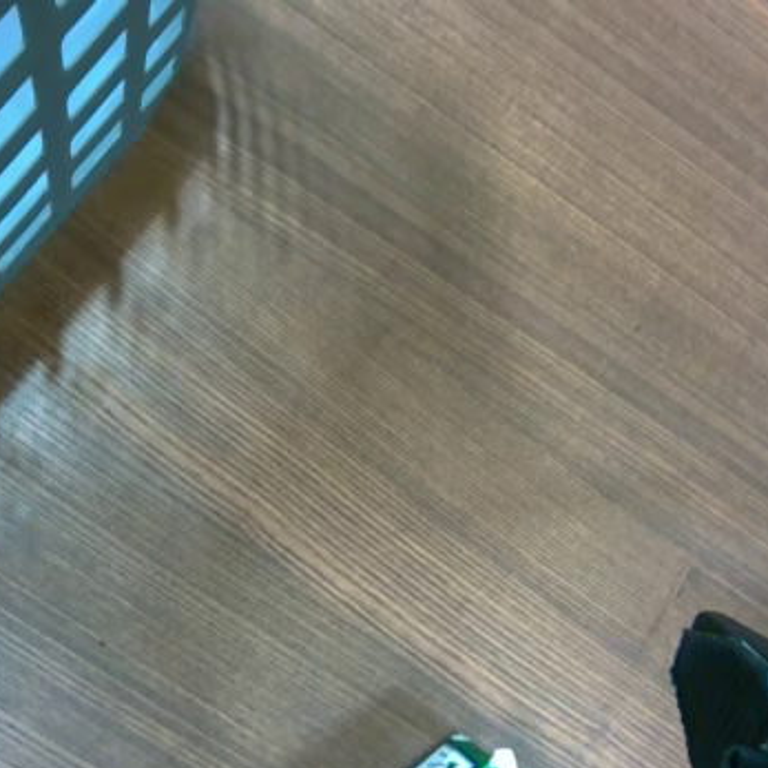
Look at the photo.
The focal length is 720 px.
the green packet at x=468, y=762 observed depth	24.5 cm
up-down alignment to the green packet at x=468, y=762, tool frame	down: 14.7 cm
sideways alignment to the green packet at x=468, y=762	right: 5.0 cm
